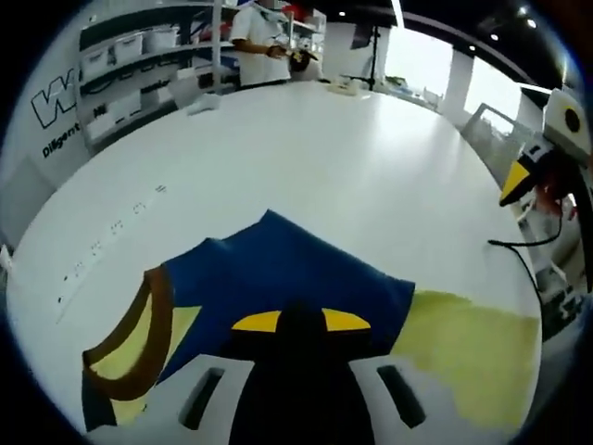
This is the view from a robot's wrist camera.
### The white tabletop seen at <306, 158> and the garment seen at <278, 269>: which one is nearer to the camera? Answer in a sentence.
Looking at the white tabletop seen at <306, 158> and the garment seen at <278, 269>, the camera sits closer to the garment.

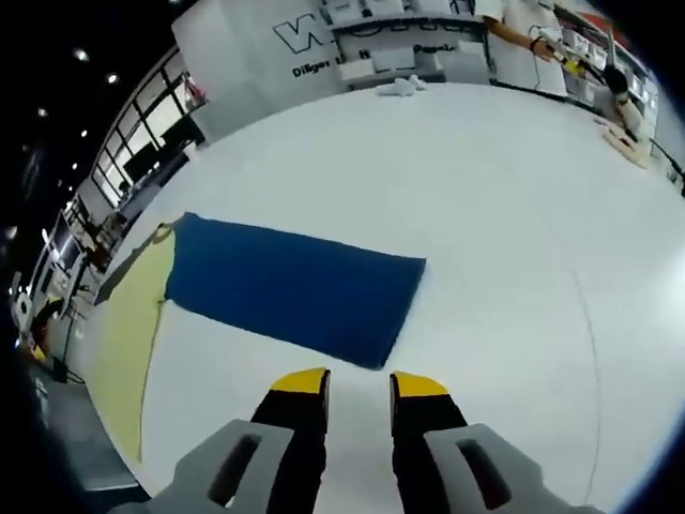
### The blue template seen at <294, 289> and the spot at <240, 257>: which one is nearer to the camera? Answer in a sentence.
Looking at the blue template seen at <294, 289> and the spot at <240, 257>, the camera sits closer to the blue template seen at <294, 289>.

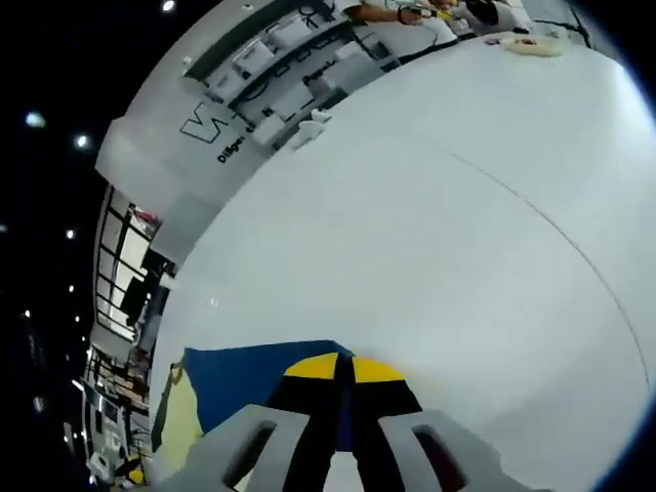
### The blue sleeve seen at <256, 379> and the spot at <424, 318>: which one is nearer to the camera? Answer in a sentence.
Looking at the blue sleeve seen at <256, 379> and the spot at <424, 318>, the camera sits closer to the spot at <424, 318>.

